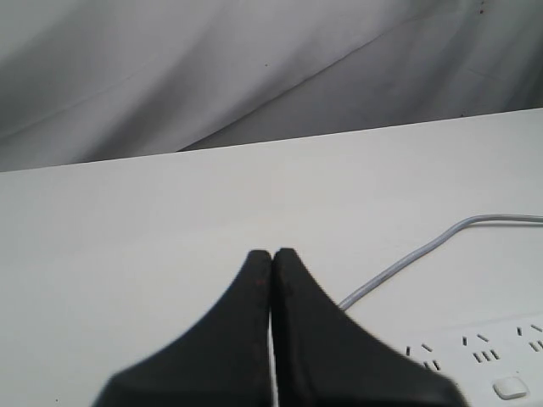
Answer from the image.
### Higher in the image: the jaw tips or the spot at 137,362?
the jaw tips

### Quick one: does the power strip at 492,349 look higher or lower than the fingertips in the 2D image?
lower

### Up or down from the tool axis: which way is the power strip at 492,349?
down

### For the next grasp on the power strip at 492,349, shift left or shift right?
right

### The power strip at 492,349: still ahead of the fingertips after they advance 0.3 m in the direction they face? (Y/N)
N

